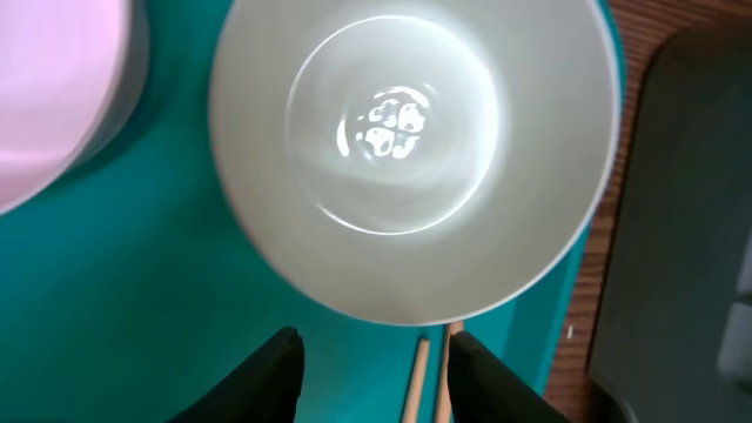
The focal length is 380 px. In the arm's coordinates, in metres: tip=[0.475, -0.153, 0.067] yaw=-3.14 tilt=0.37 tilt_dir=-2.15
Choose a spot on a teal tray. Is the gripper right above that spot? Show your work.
Teal tray: at (145, 299)
Spot straight below the gripper: (361, 318)
Offset right in the picture ≈ -0.077 m
Offset up in the picture ≈ -0.010 m, ignoring height (the point only appears above the landing spot because of the viewpoint)
Picture right, in the arm's axes = (cos(yaw), sin(yaw)) = (cos(-3.14), sin(-3.14)) = (-1.000, -0.002)
Picture up, in the arm's axes = (-sin(yaw), cos(yaw)) = (0.002, -1.000)
Move = offset right · picture right + offset up · picture up = -0.077 · (-1.000, -0.002) + (-0.010) · (0.002, -1.000) = (0.077, 0.010) m
Goal = tip + move = (0.475, -0.153) + (0.077, 0.010) = (0.552, -0.143) m
Length of the move = √(0.077² + 0.010²) = 0.078 m
Lined up (within 0.02 m)? 0.078 ≥ 0.02, so no
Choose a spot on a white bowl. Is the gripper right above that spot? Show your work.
White bowl: at (416, 115)
Spot straight below the gripper: (361, 318)
Offset right in the picture ≈ 0.027 m
Offset up in the picture ≈ 0.062 m
Picture right, in the arm's axes = (cos(yaw), sin(yaw)) = (cos(-3.14), sin(-3.14)) = (-1.000, -0.002)
Picture up, in the arm's axes = (-sin(yaw), cos(yaw)) = (0.002, -1.000)
Move = offset right · picture right + offset up · picture up = 0.027 · (-1.000, -0.002) + 0.062 · (0.002, -1.000) = (-0.027, -0.062) m
Goal = tip + move = (0.475, -0.153) + (-0.027, -0.062) = (0.448, -0.215) m
Length of the move = √((-0.027)² + (-0.062)²) = 0.068 m
Lined up (within 0.02 m)? 0.068 ≥ 0.02, so no
